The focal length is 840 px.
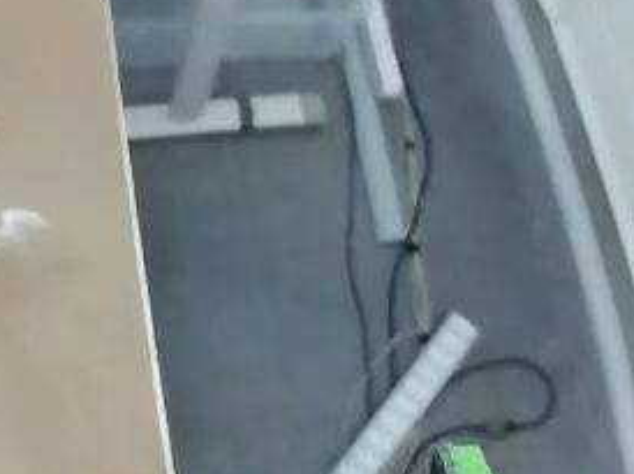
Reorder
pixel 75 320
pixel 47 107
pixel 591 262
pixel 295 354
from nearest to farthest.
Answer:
pixel 75 320 < pixel 47 107 < pixel 295 354 < pixel 591 262

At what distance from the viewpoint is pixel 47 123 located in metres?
0.487

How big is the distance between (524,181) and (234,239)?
0.617 m

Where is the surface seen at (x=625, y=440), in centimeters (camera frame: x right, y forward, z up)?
(58.4, 147.0, -36.8)

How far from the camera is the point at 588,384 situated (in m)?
1.564

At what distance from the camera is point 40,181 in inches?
18.47

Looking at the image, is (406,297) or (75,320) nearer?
(75,320)

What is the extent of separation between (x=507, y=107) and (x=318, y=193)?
18.93 inches

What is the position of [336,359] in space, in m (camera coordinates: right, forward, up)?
(0.036, 1.447, -0.212)

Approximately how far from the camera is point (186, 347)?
4.484 ft

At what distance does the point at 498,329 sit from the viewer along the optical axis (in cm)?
155.6

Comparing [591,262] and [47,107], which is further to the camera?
[591,262]

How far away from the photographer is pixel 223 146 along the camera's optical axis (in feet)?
5.010

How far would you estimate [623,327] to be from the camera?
5.021 feet

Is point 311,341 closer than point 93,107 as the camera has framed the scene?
No

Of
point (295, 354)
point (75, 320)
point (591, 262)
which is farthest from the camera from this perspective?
point (591, 262)

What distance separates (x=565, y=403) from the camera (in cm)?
153.3

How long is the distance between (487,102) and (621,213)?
0.385 meters

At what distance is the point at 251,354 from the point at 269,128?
17.41 inches

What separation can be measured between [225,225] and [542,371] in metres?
0.653

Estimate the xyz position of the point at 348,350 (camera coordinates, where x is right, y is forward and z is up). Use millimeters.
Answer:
(56, 1461, -197)

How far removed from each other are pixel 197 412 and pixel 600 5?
1042 mm

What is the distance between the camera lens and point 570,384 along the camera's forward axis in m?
1.554
